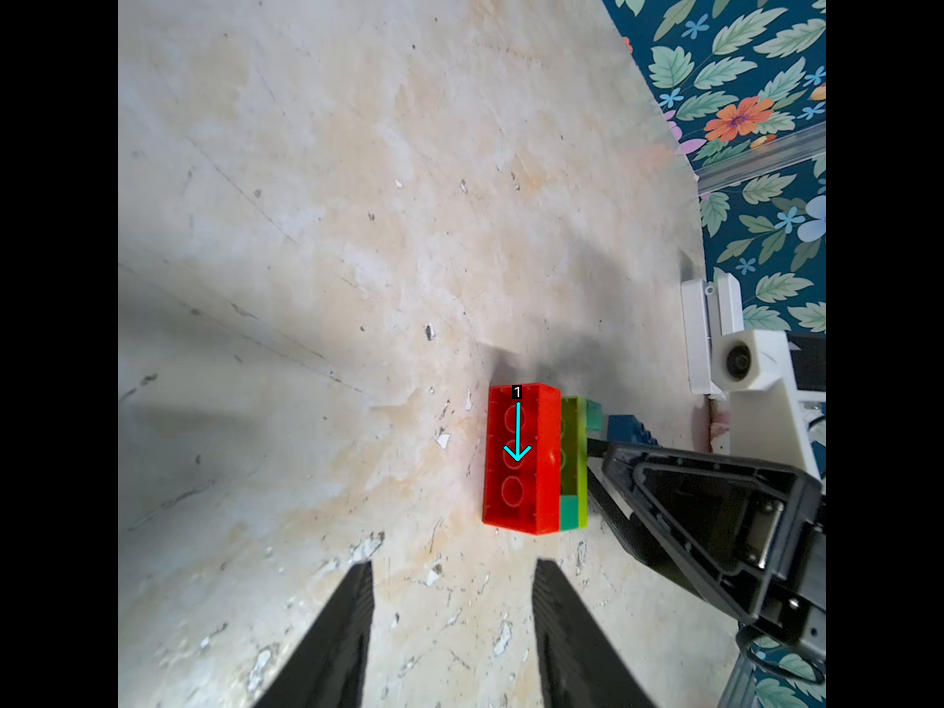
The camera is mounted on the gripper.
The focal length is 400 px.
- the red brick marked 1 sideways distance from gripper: right 2.7 cm
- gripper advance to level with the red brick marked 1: 8.3 cm
